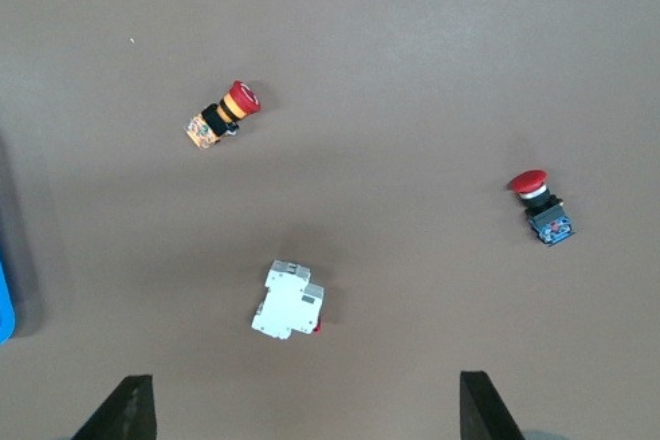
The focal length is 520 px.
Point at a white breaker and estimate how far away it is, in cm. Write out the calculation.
Position in the image: (289, 301)
Edge pixels: (279, 338), (304, 267)
Size in pixels = sqrt((304 - 279)^2 + (338 - 267)^2) = 75 px
Physical size: about 8.4 cm
Distance = focal length * physical size / size in pixels = 520 * 8.4 / 75 = 58.2 cm
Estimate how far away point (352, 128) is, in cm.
56.5
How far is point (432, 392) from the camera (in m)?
0.627
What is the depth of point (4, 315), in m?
0.589
